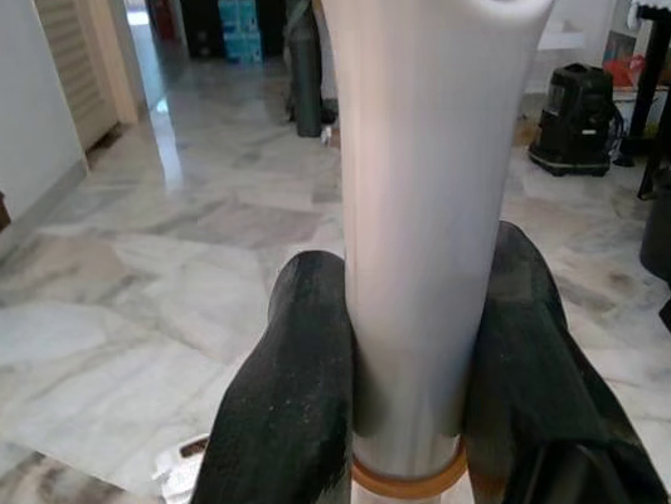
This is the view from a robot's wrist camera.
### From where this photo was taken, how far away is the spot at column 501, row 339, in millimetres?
71 millimetres

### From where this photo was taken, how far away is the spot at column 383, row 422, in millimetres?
81 millimetres

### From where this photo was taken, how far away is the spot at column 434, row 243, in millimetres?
62 millimetres

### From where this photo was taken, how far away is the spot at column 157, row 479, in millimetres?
904 millimetres

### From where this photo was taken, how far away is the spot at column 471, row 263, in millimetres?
65 millimetres

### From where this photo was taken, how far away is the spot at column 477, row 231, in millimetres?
64 millimetres

